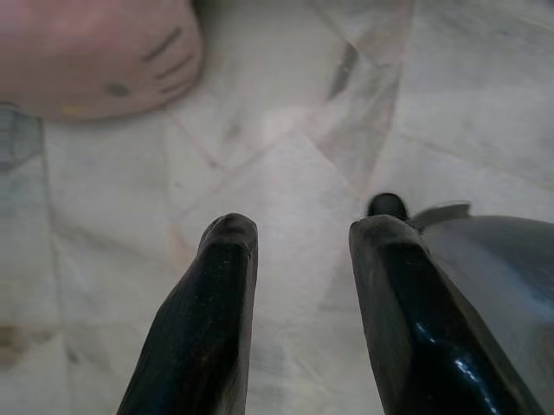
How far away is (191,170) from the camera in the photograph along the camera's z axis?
25.86 inches

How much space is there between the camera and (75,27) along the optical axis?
0.417m

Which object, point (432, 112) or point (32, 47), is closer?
point (32, 47)

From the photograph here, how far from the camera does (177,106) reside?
65.6cm

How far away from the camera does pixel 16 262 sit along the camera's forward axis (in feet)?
2.548

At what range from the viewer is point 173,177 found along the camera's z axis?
2.175ft

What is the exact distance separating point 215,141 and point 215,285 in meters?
0.608

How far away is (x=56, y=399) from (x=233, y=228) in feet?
3.146

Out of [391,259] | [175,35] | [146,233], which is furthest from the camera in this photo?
[146,233]

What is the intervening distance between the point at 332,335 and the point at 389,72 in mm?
465

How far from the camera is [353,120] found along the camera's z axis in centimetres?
60.2

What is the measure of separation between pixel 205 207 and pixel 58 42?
334mm

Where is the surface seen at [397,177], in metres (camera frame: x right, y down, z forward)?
(0.202, -0.050, 0.592)

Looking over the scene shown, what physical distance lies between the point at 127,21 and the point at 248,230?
18.34 inches

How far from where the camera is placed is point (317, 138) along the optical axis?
2.015 ft

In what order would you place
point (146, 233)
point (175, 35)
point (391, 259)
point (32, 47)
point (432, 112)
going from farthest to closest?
point (146, 233), point (432, 112), point (175, 35), point (32, 47), point (391, 259)

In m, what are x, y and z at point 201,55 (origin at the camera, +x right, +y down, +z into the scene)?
(-0.130, -0.256, 0.592)

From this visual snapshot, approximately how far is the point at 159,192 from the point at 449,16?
0.590m

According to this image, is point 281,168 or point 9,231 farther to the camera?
point 9,231

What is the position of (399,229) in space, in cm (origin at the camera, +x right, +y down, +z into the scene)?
(2.9, 0.5, 8.3)

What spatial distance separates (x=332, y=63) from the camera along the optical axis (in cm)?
60.6

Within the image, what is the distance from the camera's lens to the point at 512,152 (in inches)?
22.02
